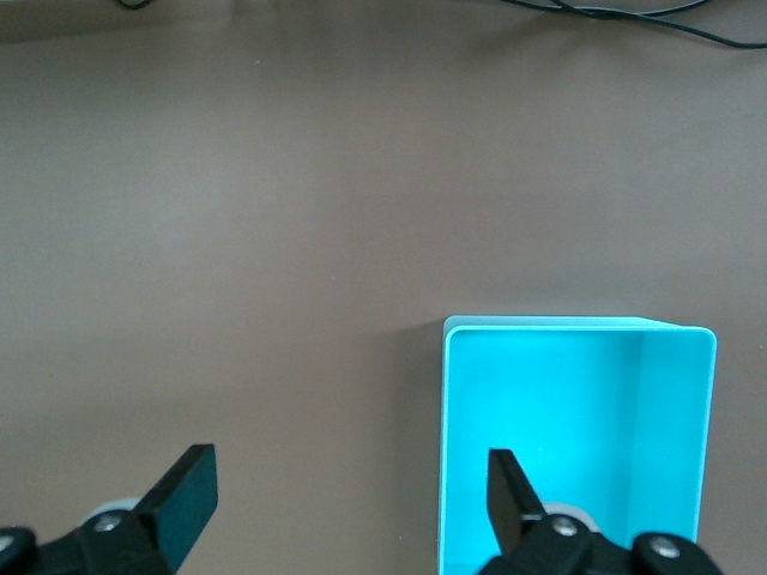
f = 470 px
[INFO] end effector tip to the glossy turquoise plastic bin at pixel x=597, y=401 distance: 44 centimetres.
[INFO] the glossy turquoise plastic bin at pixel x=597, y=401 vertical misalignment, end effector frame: Down by 11 centimetres.
